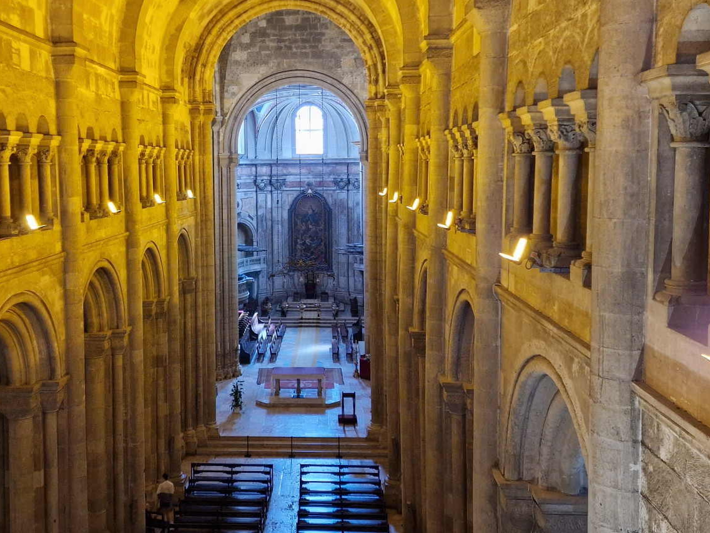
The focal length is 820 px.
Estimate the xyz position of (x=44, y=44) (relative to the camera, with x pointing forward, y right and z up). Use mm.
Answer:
(12675, -5044, 3592)

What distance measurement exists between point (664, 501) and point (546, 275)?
2709 mm

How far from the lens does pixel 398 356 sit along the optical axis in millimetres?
20669

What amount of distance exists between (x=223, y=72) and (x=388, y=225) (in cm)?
1427

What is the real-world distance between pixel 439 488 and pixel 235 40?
2383cm

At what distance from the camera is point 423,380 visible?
16497 millimetres

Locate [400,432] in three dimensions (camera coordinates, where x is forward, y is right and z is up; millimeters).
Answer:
(19565, 1018, -3833)

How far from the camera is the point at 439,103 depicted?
1301 centimetres

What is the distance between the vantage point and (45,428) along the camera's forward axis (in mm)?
13244

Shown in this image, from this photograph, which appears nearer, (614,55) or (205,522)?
(614,55)

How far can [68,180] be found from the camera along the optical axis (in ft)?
43.7

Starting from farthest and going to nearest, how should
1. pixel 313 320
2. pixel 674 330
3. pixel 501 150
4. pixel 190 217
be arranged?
1. pixel 313 320
2. pixel 190 217
3. pixel 501 150
4. pixel 674 330

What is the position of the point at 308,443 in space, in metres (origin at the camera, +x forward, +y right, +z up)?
(25.55, -1.49, -5.41)

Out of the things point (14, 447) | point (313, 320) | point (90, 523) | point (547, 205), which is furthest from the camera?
point (313, 320)

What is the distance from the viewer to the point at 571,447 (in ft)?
28.6

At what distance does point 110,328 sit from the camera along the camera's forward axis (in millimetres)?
17048

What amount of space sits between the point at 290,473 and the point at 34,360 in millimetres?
12464

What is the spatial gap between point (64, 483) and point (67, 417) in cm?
121

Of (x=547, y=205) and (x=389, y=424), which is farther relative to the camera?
(x=389, y=424)

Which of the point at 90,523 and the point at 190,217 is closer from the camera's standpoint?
the point at 90,523

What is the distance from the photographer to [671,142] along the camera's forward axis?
16.9 feet

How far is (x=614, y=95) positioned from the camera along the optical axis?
540 cm

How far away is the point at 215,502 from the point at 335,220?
2672 centimetres
